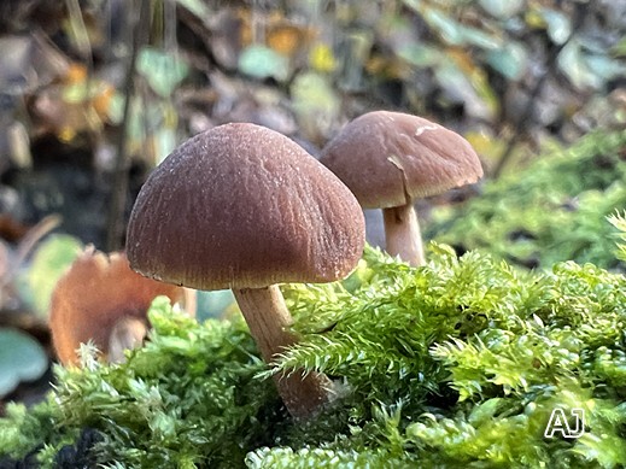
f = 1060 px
[request] What is the direct line distance between the twig near (534,95) and the mushroom near (247,232) in cm? Roughly is fine.
[reply] 29
[request] Which lies at the greater depth: the twig near (534,95) or the thin stem near (275,341)?
[reply] twig
[request] What is the longest dimension of the mushroom near (247,232) in cm? Roughly is fine.
[reply] 4
